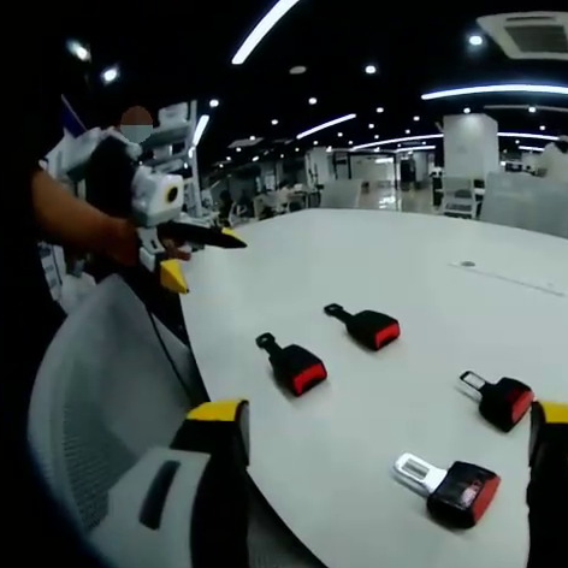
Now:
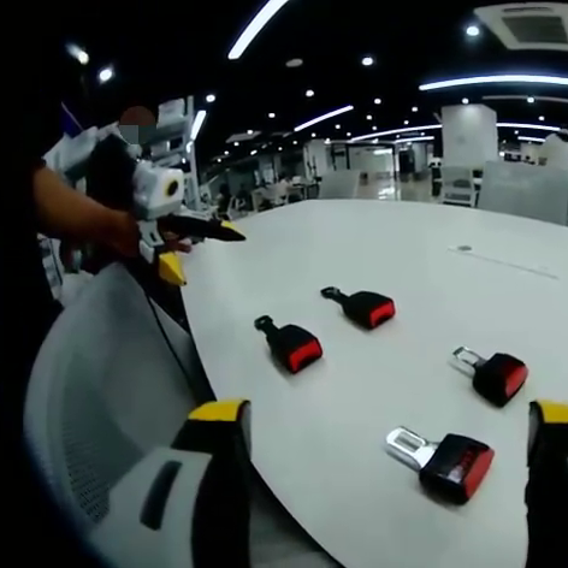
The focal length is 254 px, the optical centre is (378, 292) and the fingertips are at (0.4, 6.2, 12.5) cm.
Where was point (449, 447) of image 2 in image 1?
[457, 474]
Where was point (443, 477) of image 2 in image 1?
[450, 503]
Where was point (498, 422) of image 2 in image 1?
[504, 446]
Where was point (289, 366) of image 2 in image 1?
[293, 389]
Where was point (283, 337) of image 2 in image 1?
[286, 358]
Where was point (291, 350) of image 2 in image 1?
[295, 373]
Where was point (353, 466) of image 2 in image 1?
[360, 491]
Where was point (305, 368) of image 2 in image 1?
[309, 391]
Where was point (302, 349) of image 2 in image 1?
[306, 372]
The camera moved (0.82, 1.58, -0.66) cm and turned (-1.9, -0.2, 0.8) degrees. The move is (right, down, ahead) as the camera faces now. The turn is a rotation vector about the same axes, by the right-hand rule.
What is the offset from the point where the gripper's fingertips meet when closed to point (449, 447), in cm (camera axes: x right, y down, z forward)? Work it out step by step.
Same point in image 1: (457, 474)
Lens distortion: too large to triangulate
Estimated depth: about 16.0 cm
Right of the camera: about 5.4 cm
Down from the camera: about 11.7 cm
From the fingertips = (right, down, depth) - fingertips = (5.4, 11.7, 16.0) - (0.4, 6.2, 12.5) = (5.0, 5.5, 3.5) cm
Between the fingers? no
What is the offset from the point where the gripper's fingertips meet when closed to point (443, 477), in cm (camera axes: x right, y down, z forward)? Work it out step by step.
Same point in image 1: (450, 503)
Lens distortion: too large to triangulate
Estimated depth: about 13.8 cm
Right of the camera: about 4.6 cm
Down from the camera: about 12.9 cm
From the fingertips = (right, down, depth) - fingertips = (4.6, 12.9, 13.8) - (0.4, 6.2, 12.5) = (4.2, 6.7, 1.3) cm
Between the fingers? no
